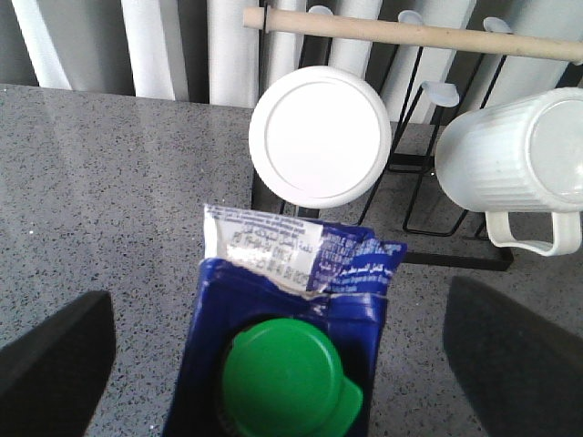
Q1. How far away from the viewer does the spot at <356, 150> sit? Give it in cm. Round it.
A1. Around 27 cm

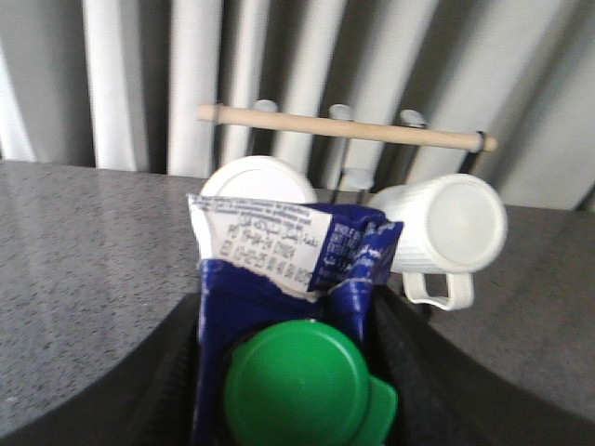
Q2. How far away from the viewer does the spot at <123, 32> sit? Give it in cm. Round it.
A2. Around 45 cm

